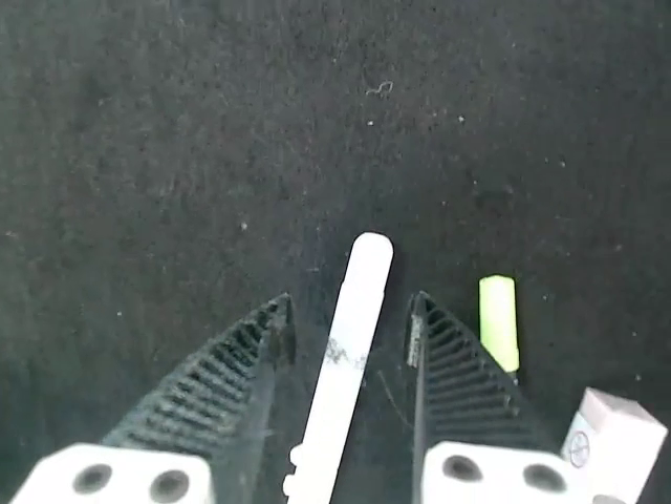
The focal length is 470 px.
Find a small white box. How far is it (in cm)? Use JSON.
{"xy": [610, 431], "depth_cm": 13.4}
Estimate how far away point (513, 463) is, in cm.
7.8
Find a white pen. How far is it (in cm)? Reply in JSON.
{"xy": [351, 337], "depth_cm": 14.4}
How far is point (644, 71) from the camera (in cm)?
13.5
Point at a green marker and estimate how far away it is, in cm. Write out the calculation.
Position in the image: (497, 319)
Opposite edges: (479, 329), (517, 327)
Span in pixels = sqrt((517 - 479)**2 + (329 - 327)**2) = 38 px
Physical span ~ 1.1 cm
Depth = focal length * physical span / span in pixels = 470 * 1.1 / 38 = 13.6 cm
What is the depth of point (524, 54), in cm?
13.5
